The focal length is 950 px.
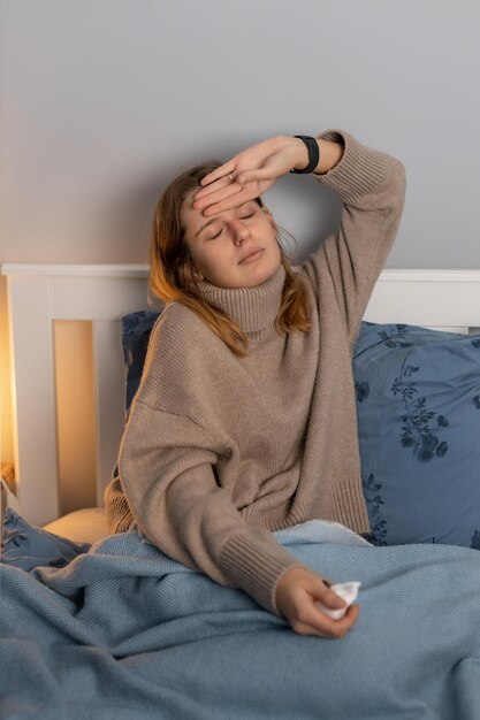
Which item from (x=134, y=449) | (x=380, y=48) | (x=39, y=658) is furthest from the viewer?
(x=380, y=48)

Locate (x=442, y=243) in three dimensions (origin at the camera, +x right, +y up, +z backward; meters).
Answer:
(0.36, 0.21, -1.70)

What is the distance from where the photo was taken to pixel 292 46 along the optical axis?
1643 mm

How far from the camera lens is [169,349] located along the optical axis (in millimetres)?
1393

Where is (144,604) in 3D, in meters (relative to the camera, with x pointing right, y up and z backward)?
(-0.13, -0.32, -1.25)

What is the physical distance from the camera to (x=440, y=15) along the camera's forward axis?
1.60m

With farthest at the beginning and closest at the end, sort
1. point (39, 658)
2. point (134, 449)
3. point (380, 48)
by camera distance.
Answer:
point (380, 48), point (134, 449), point (39, 658)

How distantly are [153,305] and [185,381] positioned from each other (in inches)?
12.1

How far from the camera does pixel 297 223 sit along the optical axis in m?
1.72

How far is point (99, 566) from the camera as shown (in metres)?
1.27

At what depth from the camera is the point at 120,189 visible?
174 cm

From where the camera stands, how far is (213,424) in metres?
1.36

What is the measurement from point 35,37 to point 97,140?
0.21m

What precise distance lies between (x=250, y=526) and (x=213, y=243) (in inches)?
16.8

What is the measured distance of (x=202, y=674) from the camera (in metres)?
1.09

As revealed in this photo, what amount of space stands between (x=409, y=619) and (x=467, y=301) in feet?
2.16

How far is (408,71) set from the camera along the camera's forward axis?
1627 millimetres

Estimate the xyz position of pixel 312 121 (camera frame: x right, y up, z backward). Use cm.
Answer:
(13, 42, -167)

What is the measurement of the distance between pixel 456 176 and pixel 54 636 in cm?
101

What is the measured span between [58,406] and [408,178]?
0.80 metres

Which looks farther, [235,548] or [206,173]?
[206,173]

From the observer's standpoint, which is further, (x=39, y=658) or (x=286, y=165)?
(x=286, y=165)
